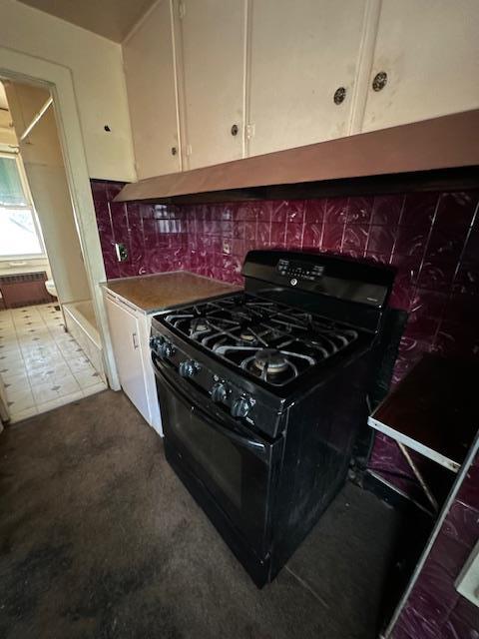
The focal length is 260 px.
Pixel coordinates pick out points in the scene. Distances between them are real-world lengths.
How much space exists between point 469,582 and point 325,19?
145cm

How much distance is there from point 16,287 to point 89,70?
363 centimetres

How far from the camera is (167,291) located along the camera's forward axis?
65.5 inches

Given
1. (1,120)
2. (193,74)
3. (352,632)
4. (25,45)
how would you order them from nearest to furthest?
1. (352,632)
2. (193,74)
3. (25,45)
4. (1,120)

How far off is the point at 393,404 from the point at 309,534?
871 millimetres

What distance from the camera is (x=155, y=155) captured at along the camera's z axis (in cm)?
154

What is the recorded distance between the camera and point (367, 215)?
1101 mm

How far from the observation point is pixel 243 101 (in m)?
0.97

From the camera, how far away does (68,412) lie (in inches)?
76.6

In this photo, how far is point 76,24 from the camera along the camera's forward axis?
1415 mm

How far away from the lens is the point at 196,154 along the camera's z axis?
4.02 ft

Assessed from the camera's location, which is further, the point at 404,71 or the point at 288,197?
the point at 288,197

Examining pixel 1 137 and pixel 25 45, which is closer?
pixel 25 45

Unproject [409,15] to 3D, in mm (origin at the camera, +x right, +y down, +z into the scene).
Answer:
(391, -699, 591)

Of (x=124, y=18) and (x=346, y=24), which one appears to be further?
(x=124, y=18)

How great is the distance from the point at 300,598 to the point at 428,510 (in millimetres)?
717

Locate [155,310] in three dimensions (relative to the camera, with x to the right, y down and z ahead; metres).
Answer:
(-0.44, -0.05, 1.33)

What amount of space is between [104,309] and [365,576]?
82.1 inches

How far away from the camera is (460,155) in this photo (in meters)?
0.53

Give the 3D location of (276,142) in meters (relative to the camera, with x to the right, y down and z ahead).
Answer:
(0.13, -0.62, 0.91)

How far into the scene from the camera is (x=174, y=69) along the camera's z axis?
1204 millimetres

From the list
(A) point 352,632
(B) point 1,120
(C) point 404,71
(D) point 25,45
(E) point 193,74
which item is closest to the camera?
(C) point 404,71

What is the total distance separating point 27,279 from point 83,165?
11.0 feet
